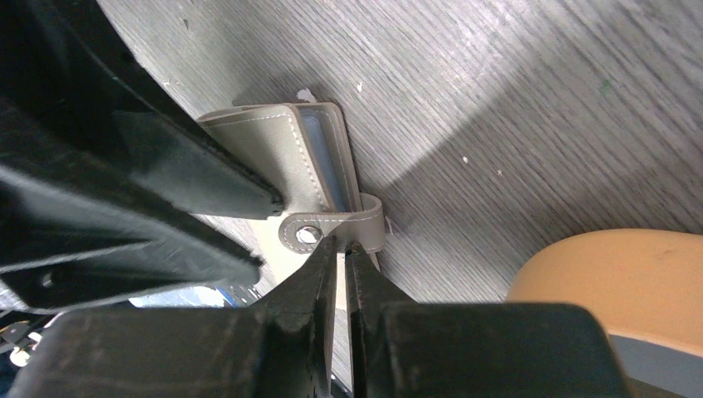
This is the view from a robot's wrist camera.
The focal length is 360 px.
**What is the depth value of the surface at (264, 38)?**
It's roughly 5.6 inches from the lens.

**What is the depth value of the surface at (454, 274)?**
It's roughly 6.0 inches from the lens.

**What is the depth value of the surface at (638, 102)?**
It's roughly 3.3 inches from the lens.

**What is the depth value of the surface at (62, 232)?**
It's roughly 4.5 inches from the lens.

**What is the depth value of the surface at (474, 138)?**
It's roughly 4.5 inches from the lens.

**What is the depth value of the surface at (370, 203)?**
It's roughly 5.9 inches from the lens.

